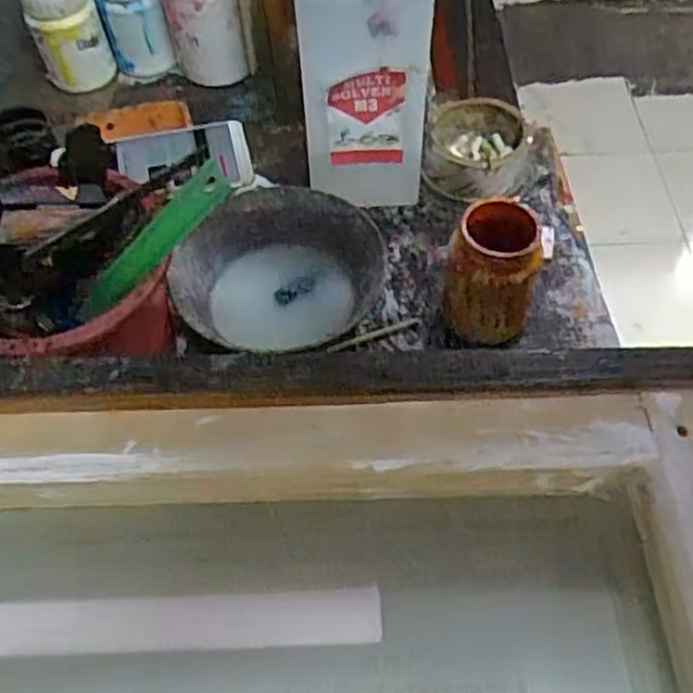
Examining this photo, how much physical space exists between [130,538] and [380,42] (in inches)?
15.07

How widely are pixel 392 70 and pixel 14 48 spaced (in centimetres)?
50.8

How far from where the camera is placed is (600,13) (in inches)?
89.97

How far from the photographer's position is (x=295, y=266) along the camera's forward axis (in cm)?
57.9

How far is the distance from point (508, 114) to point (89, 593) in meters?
0.562

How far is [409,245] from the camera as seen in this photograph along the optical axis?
2.075 feet

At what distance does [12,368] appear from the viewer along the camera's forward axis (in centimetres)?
37.4

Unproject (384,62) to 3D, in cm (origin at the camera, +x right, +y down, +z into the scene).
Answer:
(2.7, -20.5, 53.9)

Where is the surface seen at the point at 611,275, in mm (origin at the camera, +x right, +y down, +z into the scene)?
(624, -166, 1717)

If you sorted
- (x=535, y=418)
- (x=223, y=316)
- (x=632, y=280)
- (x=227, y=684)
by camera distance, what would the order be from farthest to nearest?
1. (x=632, y=280)
2. (x=223, y=316)
3. (x=535, y=418)
4. (x=227, y=684)

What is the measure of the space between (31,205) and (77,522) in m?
0.200

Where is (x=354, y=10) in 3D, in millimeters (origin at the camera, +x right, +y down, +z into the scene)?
(6, -229, 510)

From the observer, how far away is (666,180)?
1.860m

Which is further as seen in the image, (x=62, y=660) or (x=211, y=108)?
(x=211, y=108)

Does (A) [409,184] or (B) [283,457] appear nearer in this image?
(B) [283,457]

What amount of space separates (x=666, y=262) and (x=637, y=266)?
7.5 centimetres

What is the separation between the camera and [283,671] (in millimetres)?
291

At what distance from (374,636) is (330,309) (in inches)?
12.58

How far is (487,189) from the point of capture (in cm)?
64.2

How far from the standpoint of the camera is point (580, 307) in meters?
0.590

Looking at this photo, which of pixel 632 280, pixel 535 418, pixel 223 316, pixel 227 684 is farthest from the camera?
pixel 632 280

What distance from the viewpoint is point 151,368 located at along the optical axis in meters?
0.379
